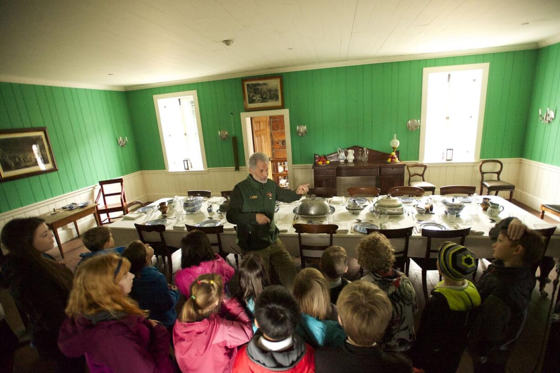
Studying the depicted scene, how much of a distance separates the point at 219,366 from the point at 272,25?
349 centimetres

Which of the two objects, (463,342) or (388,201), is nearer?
(463,342)

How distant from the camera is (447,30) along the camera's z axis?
395 cm

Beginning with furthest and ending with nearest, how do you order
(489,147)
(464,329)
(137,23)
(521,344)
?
(489,147)
(137,23)
(521,344)
(464,329)

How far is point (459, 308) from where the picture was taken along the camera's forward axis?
150cm

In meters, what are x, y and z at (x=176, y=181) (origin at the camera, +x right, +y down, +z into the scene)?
(-3.00, -0.15, 7.59)

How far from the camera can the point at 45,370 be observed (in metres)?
2.46

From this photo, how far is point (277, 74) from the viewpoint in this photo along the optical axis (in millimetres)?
6316

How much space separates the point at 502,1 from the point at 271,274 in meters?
3.96

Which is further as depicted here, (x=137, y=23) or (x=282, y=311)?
(x=137, y=23)

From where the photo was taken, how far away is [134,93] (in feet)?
23.6

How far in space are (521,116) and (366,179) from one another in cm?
340

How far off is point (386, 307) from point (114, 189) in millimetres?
7140

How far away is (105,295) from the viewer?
50.6 inches

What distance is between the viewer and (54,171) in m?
5.30

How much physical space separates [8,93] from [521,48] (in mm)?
9646

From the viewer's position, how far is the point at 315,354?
1.27 metres

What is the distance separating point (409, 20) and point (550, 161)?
162 inches

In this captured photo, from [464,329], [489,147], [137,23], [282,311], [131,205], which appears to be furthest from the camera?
[489,147]

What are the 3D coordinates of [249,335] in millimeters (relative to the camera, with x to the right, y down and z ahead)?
(-183, 884, 1557)

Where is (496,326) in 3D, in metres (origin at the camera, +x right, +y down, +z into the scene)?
(1.30, 0.83, 1.57)

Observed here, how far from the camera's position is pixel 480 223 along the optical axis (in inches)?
117

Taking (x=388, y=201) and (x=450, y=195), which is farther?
(x=450, y=195)
